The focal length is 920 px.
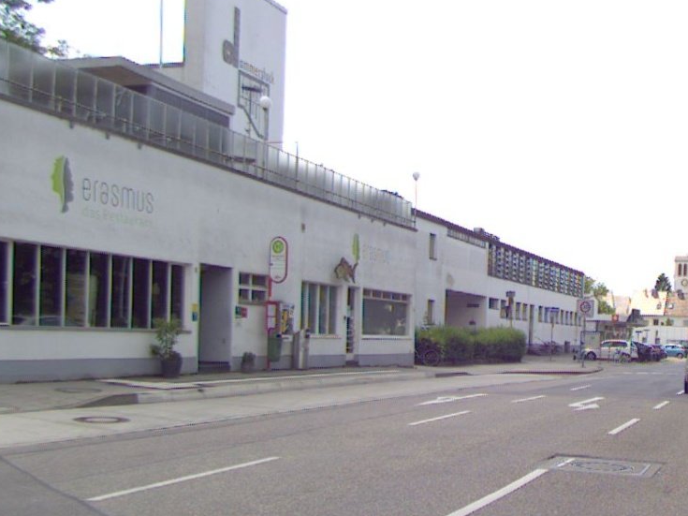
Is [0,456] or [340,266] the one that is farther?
[340,266]

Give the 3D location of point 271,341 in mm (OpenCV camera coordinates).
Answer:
(-1868, 2181, 25563)

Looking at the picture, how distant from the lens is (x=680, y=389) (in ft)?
69.7

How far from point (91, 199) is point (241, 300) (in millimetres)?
5890

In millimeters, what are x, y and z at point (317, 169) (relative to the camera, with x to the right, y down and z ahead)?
(-697, -2599, 29549)

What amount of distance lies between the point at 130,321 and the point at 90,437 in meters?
9.41

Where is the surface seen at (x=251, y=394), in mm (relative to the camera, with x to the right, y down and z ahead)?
(-1753, 2571, 18423)

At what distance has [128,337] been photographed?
836 inches

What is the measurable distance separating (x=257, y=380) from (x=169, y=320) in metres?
2.30

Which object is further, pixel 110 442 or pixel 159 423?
pixel 159 423

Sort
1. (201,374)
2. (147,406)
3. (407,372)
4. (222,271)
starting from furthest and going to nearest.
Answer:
(407,372) → (222,271) → (201,374) → (147,406)

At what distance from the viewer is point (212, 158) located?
2419cm

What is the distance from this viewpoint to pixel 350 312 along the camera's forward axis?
31.4m

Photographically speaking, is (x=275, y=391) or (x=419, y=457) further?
(x=275, y=391)

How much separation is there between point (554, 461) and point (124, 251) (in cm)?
1416

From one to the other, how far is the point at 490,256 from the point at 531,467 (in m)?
54.0

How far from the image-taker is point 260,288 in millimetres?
26256

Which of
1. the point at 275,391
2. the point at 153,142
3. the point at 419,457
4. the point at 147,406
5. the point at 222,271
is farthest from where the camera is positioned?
the point at 222,271

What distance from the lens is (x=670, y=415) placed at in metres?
14.2

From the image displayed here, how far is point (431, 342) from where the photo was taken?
124ft

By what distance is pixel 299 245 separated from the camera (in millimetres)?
28019

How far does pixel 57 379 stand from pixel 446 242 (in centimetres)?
3776

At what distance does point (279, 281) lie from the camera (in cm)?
2702
